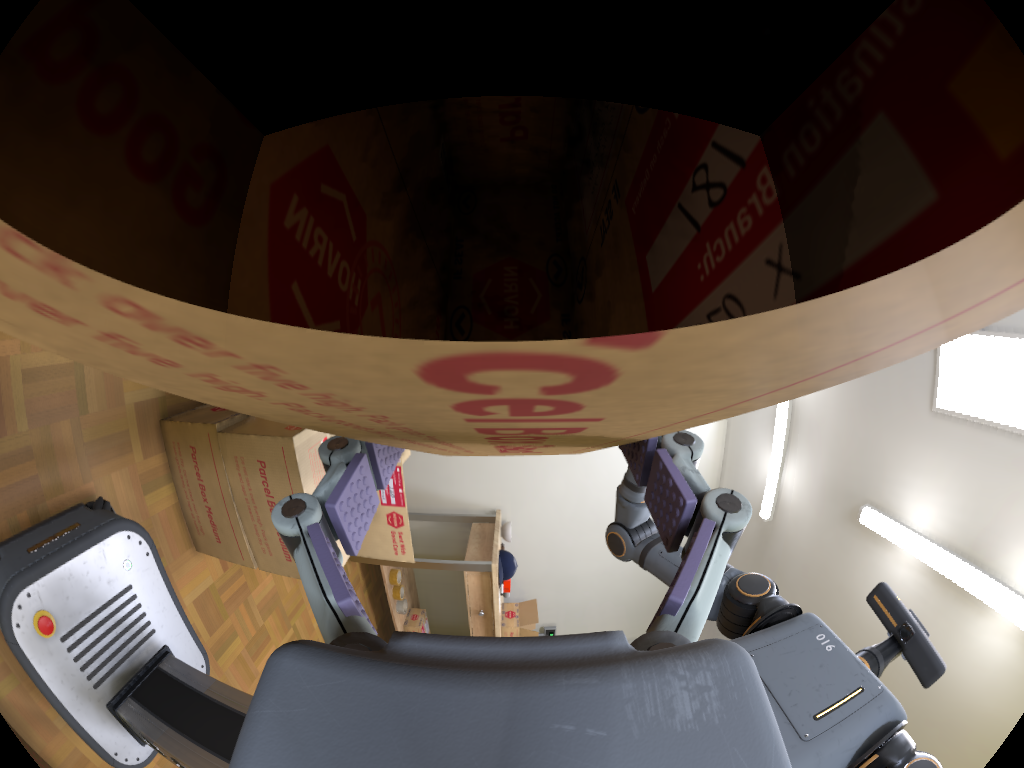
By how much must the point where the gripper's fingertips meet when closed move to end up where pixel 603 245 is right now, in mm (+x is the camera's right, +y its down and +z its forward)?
(44, -86, 23)

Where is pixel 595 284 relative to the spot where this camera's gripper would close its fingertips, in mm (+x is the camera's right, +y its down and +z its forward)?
(44, -72, 45)

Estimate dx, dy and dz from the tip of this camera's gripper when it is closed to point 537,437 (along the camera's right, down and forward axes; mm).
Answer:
(6, -8, -54)

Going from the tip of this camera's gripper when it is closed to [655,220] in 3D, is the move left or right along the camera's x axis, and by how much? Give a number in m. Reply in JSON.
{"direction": "right", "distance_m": 0.044}

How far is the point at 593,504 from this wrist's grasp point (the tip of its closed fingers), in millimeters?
2473

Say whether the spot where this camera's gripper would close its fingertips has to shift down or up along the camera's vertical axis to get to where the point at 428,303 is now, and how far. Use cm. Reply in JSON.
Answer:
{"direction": "up", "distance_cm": 6.5}

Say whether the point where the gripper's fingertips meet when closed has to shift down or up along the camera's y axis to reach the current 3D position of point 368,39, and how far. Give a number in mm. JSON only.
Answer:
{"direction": "up", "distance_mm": 135}

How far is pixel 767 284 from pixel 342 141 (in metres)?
0.11

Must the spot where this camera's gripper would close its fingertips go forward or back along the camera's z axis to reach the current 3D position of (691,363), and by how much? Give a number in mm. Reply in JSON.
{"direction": "back", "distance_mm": 114}

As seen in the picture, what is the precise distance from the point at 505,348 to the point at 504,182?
0.30 meters

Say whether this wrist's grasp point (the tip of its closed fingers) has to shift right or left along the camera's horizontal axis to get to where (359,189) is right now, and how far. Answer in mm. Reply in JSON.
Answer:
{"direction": "left", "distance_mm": 47}

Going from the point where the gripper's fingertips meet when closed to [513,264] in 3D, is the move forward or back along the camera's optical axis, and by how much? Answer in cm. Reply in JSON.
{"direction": "forward", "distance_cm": 11.9}

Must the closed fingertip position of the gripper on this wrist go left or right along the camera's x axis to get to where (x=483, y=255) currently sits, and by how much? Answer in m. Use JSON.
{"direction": "left", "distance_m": 0.021}

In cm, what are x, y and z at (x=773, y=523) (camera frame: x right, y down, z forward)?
(156.2, 83.3, 169.2)

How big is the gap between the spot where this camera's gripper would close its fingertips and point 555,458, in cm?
228.8

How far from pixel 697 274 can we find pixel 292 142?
0.316 ft

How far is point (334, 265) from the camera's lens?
0.279 ft

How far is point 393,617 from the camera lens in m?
1.88

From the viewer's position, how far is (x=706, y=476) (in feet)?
7.82

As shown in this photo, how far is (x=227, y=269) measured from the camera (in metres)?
0.04
